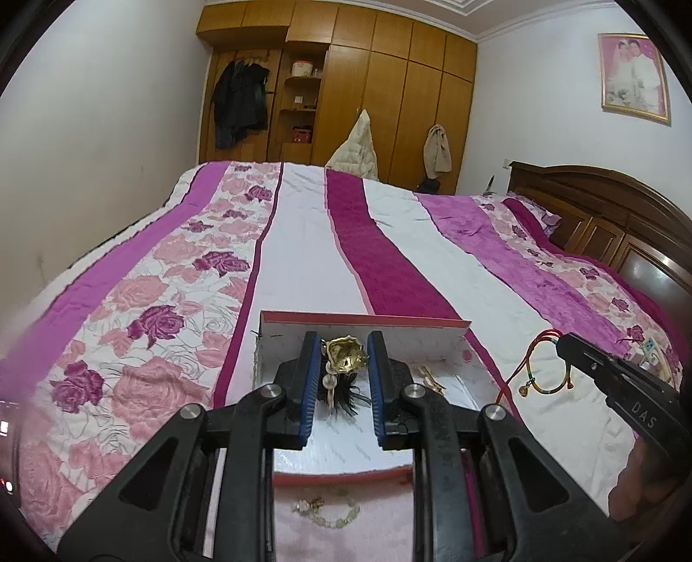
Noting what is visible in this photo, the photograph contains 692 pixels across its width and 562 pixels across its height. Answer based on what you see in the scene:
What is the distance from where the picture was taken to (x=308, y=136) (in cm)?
243.1

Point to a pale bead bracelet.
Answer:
[329,512]

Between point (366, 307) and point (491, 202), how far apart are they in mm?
1330

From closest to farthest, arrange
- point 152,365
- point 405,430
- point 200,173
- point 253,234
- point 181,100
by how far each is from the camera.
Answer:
point 405,430 < point 152,365 < point 253,234 < point 200,173 < point 181,100

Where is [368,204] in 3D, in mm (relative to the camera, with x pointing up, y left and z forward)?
(303, -117, 1103)

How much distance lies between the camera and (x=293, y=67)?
2147 millimetres

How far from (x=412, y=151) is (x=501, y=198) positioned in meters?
1.20

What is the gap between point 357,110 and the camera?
7.123 ft

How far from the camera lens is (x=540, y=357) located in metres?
0.38

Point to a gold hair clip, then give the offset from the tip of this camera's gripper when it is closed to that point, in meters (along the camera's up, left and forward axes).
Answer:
[428, 376], offset (-0.102, -0.117, 0.195)

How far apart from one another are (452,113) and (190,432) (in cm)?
305.3

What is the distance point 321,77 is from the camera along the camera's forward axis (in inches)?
79.08

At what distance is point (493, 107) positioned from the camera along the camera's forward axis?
187.6 cm

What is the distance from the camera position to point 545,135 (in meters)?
1.34

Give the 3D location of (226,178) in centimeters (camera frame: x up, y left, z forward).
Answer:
(41.4, 48.8, 100.9)

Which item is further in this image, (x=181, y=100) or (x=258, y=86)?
(x=258, y=86)

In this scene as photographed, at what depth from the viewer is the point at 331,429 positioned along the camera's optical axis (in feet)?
0.80

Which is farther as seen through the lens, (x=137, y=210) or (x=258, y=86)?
(x=258, y=86)

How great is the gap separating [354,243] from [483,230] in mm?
763

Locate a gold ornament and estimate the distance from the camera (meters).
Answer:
[346, 355], 0.131 meters

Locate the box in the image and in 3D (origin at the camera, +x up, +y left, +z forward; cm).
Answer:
(363, 321), at (-5.2, -2.6, 29.8)
